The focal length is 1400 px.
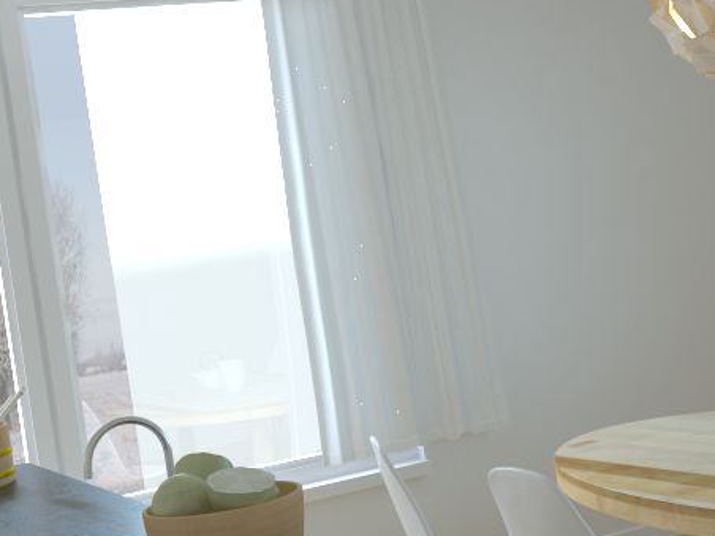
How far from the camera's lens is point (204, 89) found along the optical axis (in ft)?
17.0

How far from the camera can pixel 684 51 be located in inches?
132

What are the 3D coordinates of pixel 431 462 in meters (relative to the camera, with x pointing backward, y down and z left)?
(-5.34, 0.74, -0.28)

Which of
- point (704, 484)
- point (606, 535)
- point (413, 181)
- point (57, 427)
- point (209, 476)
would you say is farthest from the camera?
point (606, 535)

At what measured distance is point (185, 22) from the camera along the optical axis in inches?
204

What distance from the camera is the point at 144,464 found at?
502cm

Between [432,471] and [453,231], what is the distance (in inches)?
36.4

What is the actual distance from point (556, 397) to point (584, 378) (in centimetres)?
16

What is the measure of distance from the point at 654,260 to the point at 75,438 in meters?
2.53

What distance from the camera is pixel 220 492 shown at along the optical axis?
1.70m

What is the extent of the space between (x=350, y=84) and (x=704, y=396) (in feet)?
6.82

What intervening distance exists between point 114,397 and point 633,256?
7.39ft

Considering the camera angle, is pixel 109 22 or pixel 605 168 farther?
pixel 605 168

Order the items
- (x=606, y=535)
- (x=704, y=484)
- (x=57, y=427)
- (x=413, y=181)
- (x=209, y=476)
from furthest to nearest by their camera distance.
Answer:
(x=606, y=535) > (x=413, y=181) > (x=57, y=427) > (x=704, y=484) > (x=209, y=476)

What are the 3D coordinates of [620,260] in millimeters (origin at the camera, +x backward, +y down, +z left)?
(-5824, -34, -1097)

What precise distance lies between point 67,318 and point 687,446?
2.25m

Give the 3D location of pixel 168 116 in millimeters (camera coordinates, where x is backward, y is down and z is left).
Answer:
(-5122, -557, 693)

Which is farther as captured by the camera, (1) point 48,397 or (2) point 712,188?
(2) point 712,188

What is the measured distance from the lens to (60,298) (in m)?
4.91

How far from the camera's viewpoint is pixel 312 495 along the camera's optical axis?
513 cm

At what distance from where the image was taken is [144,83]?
16.7ft

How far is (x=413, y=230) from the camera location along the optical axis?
5.34 metres

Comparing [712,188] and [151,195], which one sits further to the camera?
[712,188]
